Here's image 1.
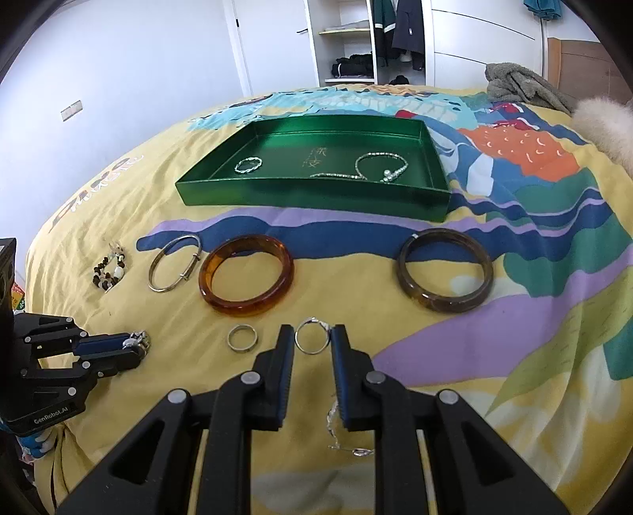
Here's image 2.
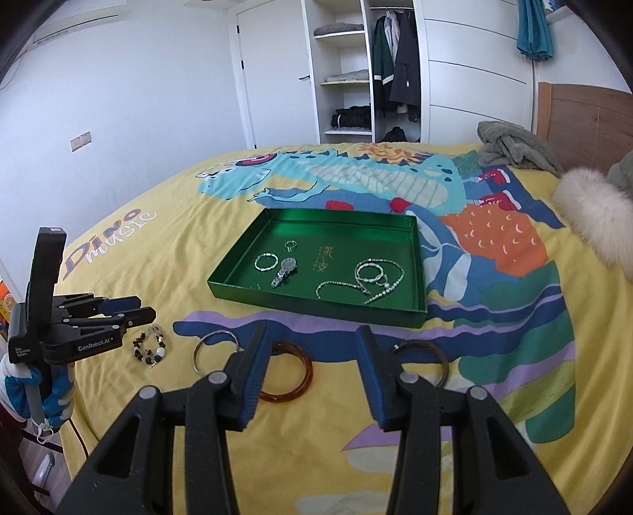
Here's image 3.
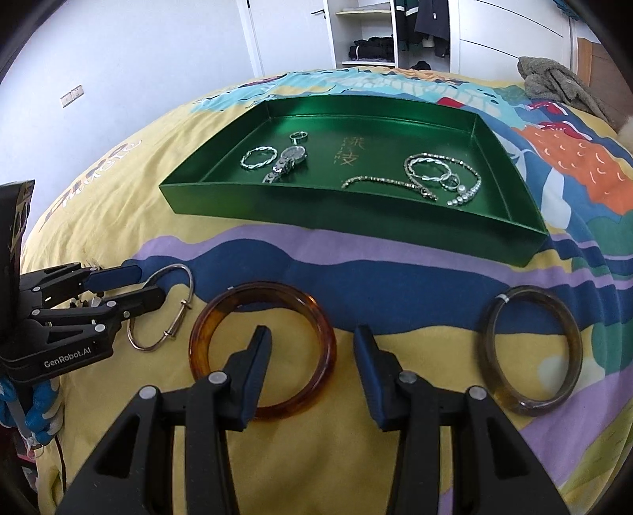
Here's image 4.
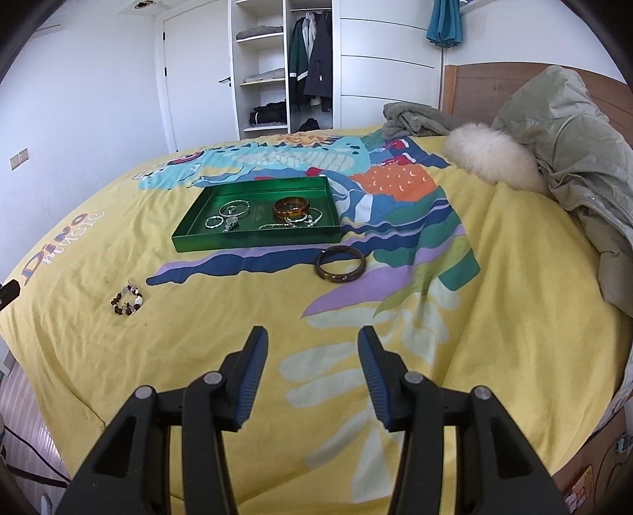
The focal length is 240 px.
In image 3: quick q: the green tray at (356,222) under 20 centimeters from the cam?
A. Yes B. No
A

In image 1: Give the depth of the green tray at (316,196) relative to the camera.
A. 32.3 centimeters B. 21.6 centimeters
B

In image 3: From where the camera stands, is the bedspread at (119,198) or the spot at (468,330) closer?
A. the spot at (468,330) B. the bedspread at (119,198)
A

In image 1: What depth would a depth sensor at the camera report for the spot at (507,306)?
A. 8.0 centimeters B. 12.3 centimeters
B

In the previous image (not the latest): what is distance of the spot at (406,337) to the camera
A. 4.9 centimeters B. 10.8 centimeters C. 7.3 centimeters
B

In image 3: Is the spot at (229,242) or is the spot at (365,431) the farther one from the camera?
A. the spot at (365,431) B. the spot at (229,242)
B

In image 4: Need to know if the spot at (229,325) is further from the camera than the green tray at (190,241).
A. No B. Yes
A

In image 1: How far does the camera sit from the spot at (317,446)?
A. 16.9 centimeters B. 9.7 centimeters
B

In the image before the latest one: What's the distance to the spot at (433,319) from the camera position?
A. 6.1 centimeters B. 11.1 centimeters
B

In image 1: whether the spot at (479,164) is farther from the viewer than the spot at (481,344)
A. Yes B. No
A

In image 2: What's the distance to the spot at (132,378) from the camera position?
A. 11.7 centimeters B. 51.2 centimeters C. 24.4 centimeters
C

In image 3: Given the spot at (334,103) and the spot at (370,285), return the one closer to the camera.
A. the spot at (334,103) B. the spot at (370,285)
B

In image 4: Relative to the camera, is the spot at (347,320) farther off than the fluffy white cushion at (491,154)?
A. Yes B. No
B

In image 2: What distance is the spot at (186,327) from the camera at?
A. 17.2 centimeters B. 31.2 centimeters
B

